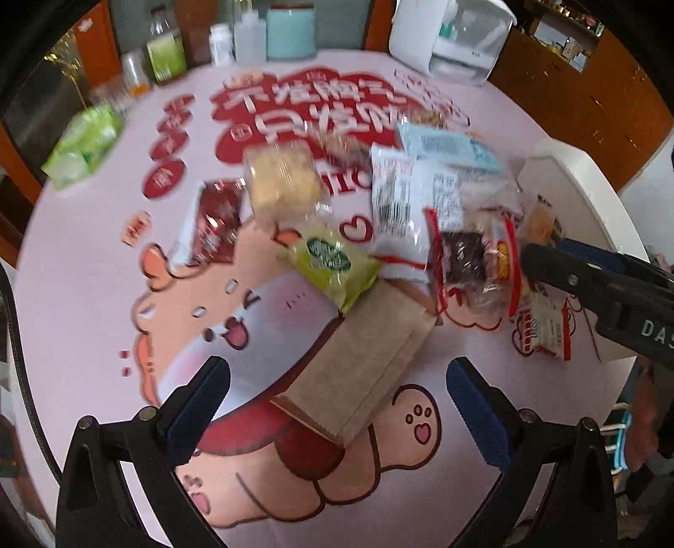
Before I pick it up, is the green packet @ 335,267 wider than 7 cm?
No.

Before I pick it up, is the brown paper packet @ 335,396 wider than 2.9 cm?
Yes.

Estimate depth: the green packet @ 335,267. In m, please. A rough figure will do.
0.18 m.

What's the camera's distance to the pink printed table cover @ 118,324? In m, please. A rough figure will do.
0.16 m.

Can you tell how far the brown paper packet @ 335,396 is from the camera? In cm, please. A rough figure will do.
15 cm.

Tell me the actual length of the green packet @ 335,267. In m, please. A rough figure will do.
0.06 m.

